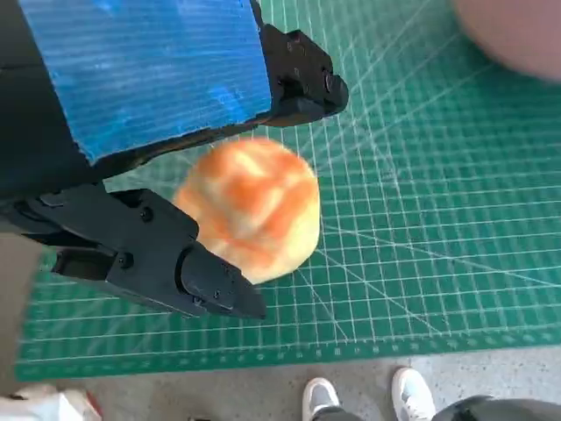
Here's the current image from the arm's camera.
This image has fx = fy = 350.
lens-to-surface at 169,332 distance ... 17.4 cm.
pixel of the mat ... 437,220
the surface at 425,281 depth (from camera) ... 18.4 cm.
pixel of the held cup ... Not in view.
